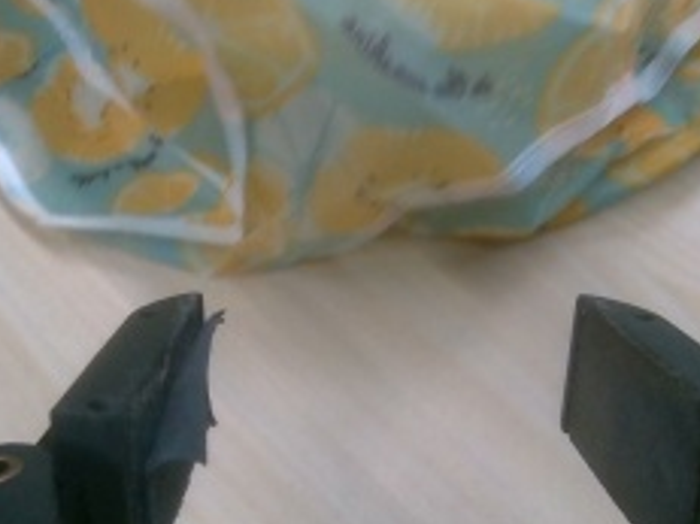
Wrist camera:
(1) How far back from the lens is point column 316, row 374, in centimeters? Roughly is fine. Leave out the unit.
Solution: 17
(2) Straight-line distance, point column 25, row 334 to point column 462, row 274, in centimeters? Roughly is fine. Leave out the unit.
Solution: 12
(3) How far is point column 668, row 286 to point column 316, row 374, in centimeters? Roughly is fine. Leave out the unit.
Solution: 11
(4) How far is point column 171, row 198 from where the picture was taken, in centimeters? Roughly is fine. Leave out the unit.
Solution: 20
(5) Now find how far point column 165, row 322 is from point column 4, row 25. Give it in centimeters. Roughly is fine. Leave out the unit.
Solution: 21
